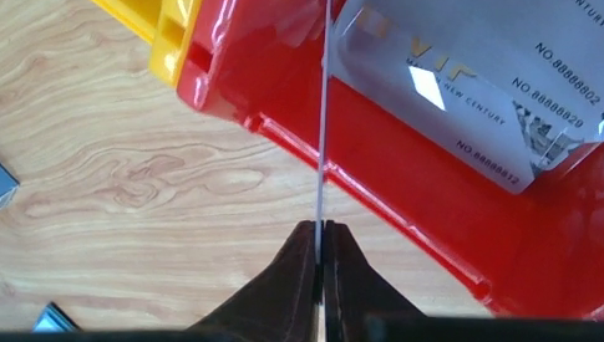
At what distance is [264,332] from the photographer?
72mm

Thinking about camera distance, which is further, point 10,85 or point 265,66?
point 10,85

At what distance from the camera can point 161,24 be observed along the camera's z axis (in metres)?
0.14

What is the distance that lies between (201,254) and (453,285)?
0.526 ft

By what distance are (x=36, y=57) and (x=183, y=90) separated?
0.676ft

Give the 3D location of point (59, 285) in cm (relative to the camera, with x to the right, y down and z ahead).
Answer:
(-21.3, 10.1, 47.7)

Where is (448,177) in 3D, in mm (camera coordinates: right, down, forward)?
(51, 2, 185)

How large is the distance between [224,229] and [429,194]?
153mm

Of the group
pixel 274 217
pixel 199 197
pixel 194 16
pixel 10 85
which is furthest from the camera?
pixel 10 85

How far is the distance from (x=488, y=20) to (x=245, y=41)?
7.4cm

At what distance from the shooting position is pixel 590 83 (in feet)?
0.50

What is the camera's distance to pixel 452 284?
24.0 cm

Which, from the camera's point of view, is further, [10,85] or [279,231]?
[10,85]

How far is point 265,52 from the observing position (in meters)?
0.15

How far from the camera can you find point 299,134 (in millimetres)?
181

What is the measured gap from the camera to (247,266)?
1.033 feet

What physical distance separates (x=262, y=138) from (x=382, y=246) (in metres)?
0.08

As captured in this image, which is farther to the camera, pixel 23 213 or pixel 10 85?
pixel 23 213

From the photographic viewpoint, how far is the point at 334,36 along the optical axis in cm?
18.6

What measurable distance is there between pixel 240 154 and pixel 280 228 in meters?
0.04

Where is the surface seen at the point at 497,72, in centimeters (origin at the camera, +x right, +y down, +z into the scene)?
(6.1, -3.1, 16.4)

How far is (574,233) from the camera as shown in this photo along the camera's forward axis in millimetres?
148

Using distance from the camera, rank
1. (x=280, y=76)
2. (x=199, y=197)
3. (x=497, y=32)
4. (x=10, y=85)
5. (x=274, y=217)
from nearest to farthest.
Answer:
(x=497, y=32), (x=280, y=76), (x=274, y=217), (x=199, y=197), (x=10, y=85)
